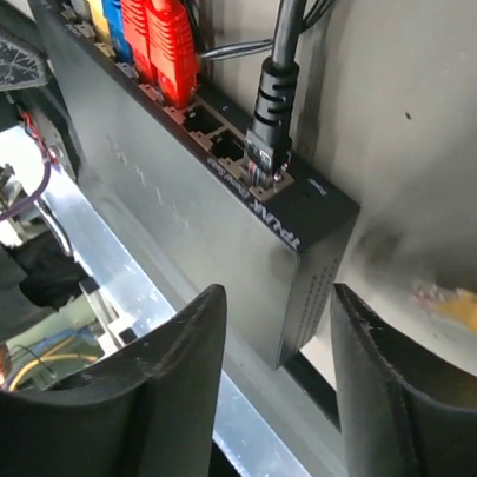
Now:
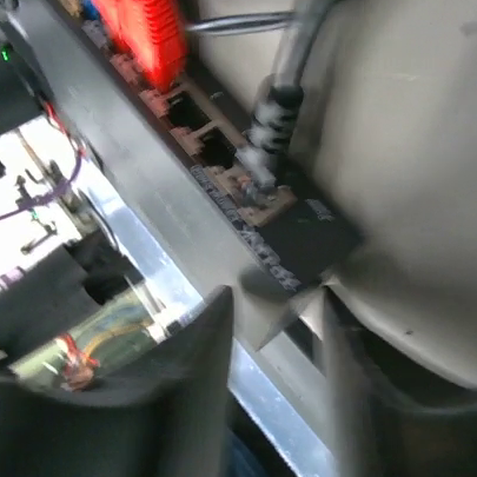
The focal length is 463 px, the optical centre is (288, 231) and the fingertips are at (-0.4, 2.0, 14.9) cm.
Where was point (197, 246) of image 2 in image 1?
[193, 232]
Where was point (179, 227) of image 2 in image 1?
[174, 218]
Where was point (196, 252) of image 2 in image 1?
[189, 239]
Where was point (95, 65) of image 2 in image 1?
[124, 89]
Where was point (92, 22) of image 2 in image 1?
[124, 62]
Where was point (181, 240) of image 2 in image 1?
[172, 230]
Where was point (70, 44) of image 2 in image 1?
[101, 77]
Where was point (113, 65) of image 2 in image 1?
[141, 88]
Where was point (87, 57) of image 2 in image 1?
[117, 84]
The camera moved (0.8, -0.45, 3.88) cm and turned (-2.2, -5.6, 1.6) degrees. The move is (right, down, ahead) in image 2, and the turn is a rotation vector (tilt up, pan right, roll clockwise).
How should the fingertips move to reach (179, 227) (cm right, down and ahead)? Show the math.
In image 1: (174, 218)
Lens distortion: small
With the camera's turn undone = (174, 218) rotated by (2.2, 5.6, -1.6) degrees = (220, 203)
Parallax in x = 220 − 179 = 41 px
Pixels from centre = 220 − 288 = -68 px
Depth = (focal length × move right − pixels from centre × move ahead) ÷ parallax = (463 × 0.8 − (-68) × 3.88) ÷ 41 = (370.4 − (-263.84)) ÷ 41 = 634.24 ÷ 41 = 15.5 cm
Right of the camera = (x − centre x) × depth ÷ focal length = (179 − 288) × 15.5 ÷ 463 = -3.6 cm
Down from the camera = (y − centre y) × depth ÷ focal length = (227 − 231) × 15.5 ÷ 463 = -0.1 cm
From the fingertips = (right, down, depth) − fingertips = (-3.6, -0.1, 15.5) − (-0.4, 2.0, 14.9) = (-3.2, -2.1, 0.6) cm
Between the fingers? no
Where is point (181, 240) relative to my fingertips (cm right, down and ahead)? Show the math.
In image 1: (172, 230)
Lens distortion: small
With the camera's turn undone = (172, 230) rotated by (2.2, 5.6, -1.6) degrees = (219, 215)
Parallax in x = 219 − 181 = 38 px
Pixels from centre = 219 − 288 = -69 px
Depth = (focal length × move right − pixels from centre × move ahead) ÷ parallax = (463 × 0.8 − (-69) × 3.88) ÷ 38 = (370.4 − (-267.72)) ÷ 38 = 638.12 ÷ 38 = 16.8 cm
Right of the camera = (x − centre x) × depth ÷ focal length = (181 − 288) × 16.8 ÷ 463 = -3.9 cm
Down from the camera = (y − centre y) × depth ÷ focal length = (240 − 231) × 16.8 ÷ 463 = 0.3 cm
From the fingertips = (right, down, depth) − fingertips = (-3.9, 0.3, 16.8) − (-0.4, 2.0, 14.9) = (-3.5, -1.7, 1.9) cm
Between the fingers? no
